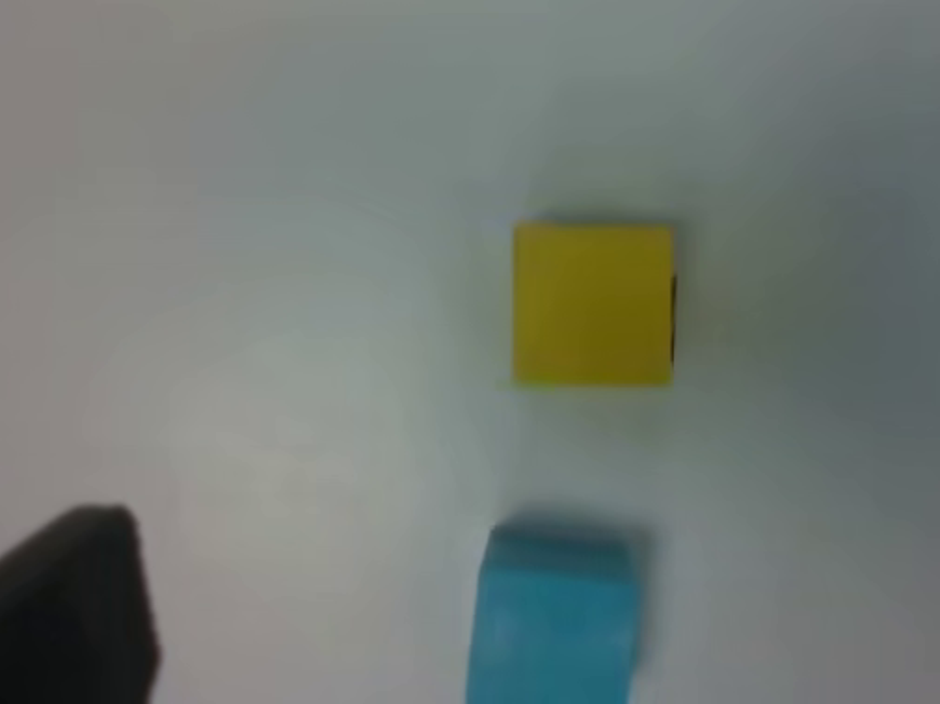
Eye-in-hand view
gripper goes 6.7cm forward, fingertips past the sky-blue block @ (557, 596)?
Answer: No
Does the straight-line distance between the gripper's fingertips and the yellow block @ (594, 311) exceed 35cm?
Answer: No
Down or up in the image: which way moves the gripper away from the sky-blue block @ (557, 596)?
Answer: Up
